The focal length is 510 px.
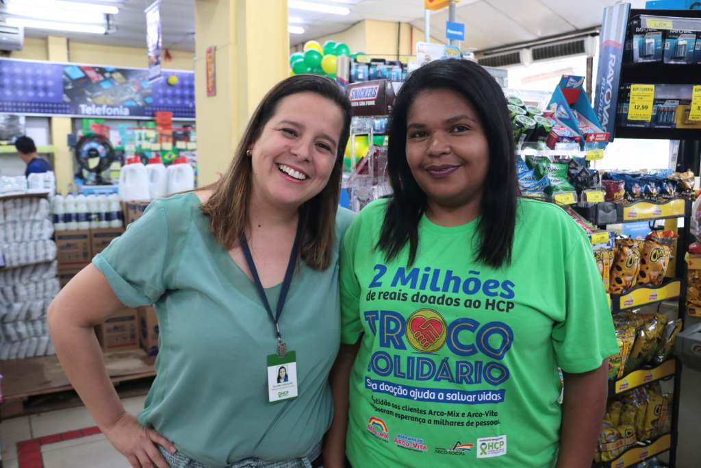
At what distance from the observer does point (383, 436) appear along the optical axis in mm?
1302

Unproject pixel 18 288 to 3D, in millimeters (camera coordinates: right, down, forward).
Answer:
(-2829, 467, 4359)

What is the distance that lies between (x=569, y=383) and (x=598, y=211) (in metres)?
1.28

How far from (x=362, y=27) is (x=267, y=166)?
967cm

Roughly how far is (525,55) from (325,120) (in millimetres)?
9092

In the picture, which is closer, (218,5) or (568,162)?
(568,162)

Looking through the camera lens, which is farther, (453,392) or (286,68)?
(286,68)

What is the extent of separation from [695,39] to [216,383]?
2.76 meters

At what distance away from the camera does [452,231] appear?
131 cm

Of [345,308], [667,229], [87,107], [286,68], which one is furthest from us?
[87,107]

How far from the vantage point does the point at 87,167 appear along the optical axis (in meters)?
10.3

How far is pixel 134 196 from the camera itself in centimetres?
509

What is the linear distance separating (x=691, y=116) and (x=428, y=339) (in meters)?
2.32

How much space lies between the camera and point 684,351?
6.70 feet

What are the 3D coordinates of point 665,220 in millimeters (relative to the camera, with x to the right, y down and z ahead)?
(1853, -76, 3004)

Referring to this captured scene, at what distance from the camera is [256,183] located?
1453 millimetres

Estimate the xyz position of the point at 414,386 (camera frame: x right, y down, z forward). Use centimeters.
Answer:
(16, 37, 125)

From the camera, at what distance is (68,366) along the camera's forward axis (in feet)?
4.55

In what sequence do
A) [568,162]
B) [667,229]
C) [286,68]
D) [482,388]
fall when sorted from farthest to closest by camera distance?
[286,68]
[667,229]
[568,162]
[482,388]

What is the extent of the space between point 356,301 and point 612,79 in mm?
2044

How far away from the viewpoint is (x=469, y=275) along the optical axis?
1232 millimetres

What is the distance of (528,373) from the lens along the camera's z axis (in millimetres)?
1223

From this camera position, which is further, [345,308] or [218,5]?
[218,5]
